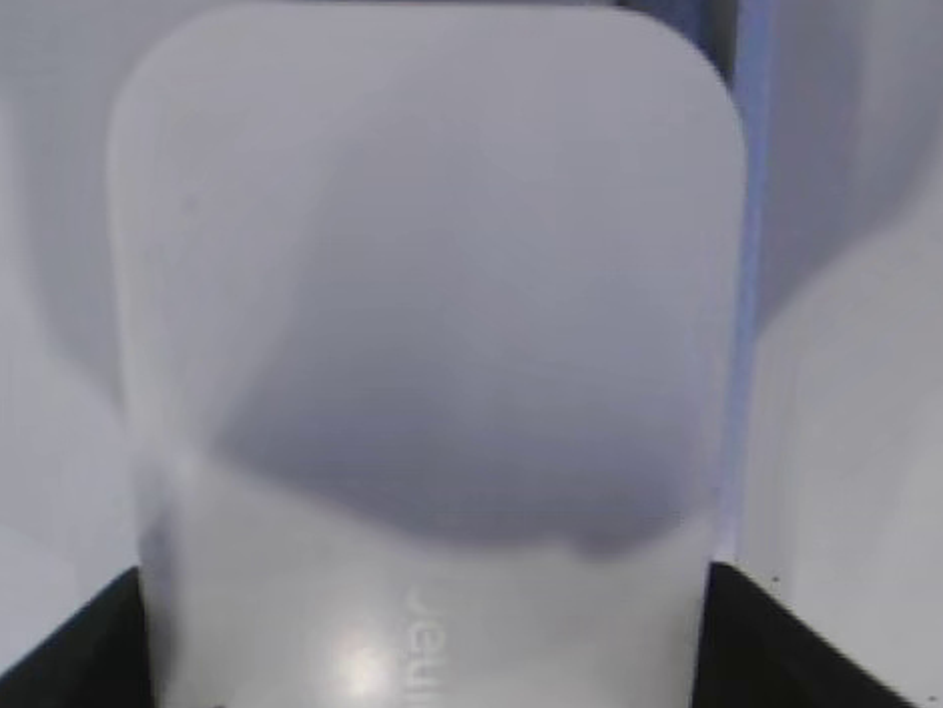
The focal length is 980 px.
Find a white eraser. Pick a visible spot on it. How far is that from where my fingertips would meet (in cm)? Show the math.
Where the fingertips would meet: pixel (422, 624), depth: about 12.1 cm
White eraser: pixel (424, 376), depth: about 9.6 cm
Forward = object depth - fingertip depth = 9.6 - 12.1 = -2.5 cm
Right of the fingertips: about 0.0 cm
Down from the fingertips: about -3.0 cm
Distance = sqrt(forward^2 + right^2 + down^2) = sqrt((-2.5)^2 + 0.0^2 + (-3.0)^2) = 3.9 cm
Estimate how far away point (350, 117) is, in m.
0.09
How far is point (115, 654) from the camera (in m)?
0.10
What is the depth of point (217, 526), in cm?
10.0
